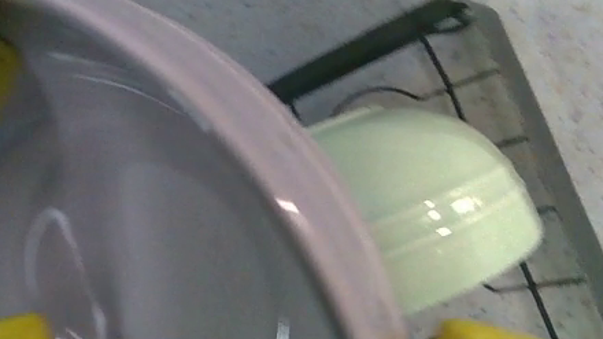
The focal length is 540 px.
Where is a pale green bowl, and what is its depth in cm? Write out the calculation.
Location: (436, 199)
Edge pixels: (392, 109), (482, 283)
Size in pixels = sqrt((482 - 392)^2 + (283 - 109)^2) = 196 px
Physical size: about 7.1 cm
Depth = focal length * physical size / size in pixels = 540 * 7.1 / 196 = 19.6 cm
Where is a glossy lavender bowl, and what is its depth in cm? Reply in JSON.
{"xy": [134, 247], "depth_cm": 13.4}
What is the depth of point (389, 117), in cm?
20.6
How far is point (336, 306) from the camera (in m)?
0.066
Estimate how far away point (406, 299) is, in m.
0.175
